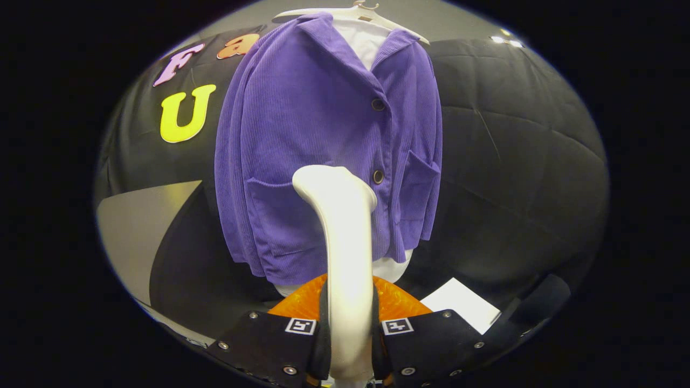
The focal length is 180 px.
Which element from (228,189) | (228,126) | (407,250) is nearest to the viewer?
(228,126)

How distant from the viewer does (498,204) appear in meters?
0.475

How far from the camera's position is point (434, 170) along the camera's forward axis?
278mm

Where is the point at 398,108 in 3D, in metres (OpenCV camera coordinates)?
(0.077, -0.167, 0.233)

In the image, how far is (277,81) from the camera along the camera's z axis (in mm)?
167

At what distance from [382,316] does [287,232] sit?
203 mm

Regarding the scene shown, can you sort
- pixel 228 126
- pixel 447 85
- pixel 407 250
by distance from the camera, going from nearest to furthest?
pixel 228 126, pixel 407 250, pixel 447 85

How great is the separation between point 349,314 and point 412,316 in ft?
0.127

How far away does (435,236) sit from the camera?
0.747 meters

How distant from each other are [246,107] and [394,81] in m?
0.228

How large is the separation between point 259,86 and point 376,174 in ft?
0.750

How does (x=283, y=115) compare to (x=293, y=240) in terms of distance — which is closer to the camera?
(x=283, y=115)

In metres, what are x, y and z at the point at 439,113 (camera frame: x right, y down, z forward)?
(0.181, -0.201, 0.281)

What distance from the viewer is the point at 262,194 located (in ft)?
0.709

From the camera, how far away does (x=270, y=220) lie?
23.5 centimetres

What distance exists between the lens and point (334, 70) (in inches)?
6.94

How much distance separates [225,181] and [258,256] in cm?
14.9

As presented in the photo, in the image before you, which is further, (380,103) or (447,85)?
(447,85)

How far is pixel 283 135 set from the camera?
0.206 metres

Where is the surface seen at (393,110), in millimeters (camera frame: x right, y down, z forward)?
(68, -160, 233)

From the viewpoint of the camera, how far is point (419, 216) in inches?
13.52

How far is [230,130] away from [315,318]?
0.257 metres

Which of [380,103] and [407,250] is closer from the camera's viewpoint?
[380,103]
